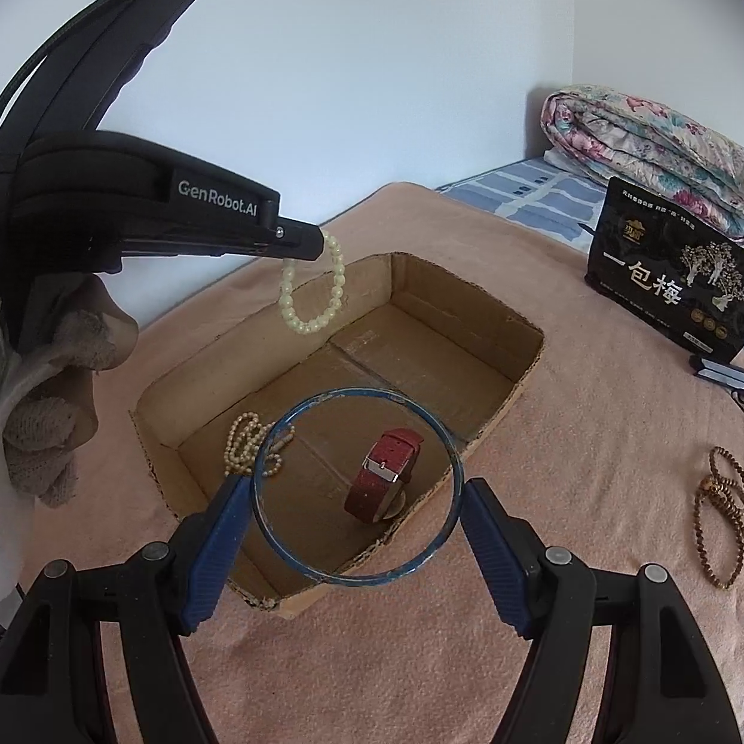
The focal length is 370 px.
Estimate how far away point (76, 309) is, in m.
0.087
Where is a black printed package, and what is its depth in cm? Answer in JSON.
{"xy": [643, 235], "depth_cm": 30.3}
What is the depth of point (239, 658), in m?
0.170
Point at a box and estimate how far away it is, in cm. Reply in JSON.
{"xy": [421, 332], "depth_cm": 33.2}
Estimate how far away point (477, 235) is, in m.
0.469
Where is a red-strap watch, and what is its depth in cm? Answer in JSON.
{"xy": [387, 464], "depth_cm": 18.9}
